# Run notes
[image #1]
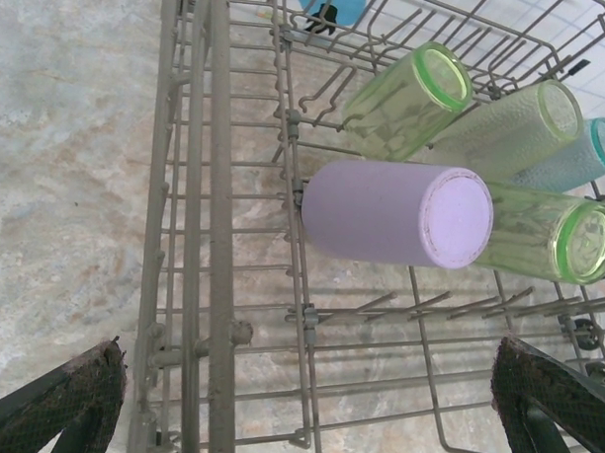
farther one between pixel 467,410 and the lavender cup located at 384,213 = pixel 467,410
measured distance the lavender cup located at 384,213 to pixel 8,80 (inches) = 12.6
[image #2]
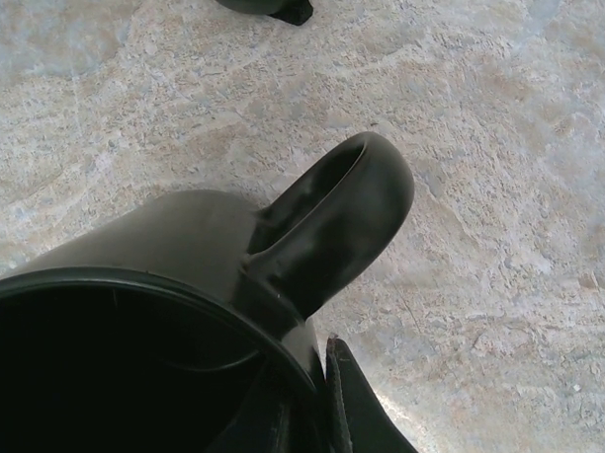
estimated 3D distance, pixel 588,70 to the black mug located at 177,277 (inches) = 7.4
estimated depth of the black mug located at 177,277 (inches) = 2.6
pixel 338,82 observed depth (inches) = 6.3
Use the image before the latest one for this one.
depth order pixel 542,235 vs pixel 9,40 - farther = pixel 9,40
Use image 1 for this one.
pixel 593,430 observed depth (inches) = 2.5
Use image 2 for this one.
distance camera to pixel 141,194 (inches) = 6.4
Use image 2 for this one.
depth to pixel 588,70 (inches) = 6.4
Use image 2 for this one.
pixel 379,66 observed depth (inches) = 6.3
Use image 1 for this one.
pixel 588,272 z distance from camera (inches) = 10.3
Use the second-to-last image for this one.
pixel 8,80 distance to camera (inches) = 12.4
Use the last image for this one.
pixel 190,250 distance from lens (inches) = 3.0
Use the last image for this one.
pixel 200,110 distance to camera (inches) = 6.3
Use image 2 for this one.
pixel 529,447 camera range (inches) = 6.8
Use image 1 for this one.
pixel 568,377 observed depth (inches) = 2.8
